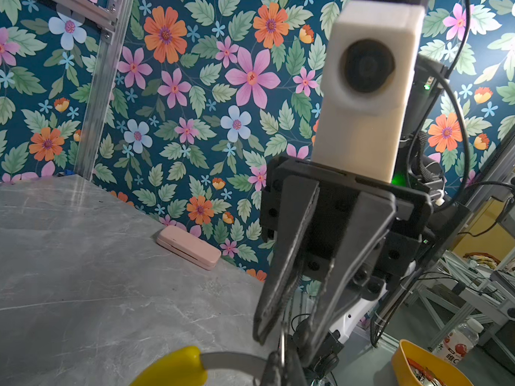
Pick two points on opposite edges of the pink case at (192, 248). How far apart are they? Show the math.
Real size ~ 16.5 cm
Edge pixels: (160, 231), (217, 262)
Apparent size = sqrt((217 - 160)**2 + (262 - 231)**2) = 65 px
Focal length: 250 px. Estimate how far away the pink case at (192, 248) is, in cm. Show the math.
Depth = focal length * real size / apparent size = 250 * 16.5 / 65 = 63.5 cm
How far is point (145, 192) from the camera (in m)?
0.790
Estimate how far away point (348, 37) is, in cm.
10.6
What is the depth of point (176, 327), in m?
0.488
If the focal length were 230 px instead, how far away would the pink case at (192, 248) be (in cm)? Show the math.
Depth = focal length * real size / apparent size = 230 * 16.5 / 65 = 58.4 cm
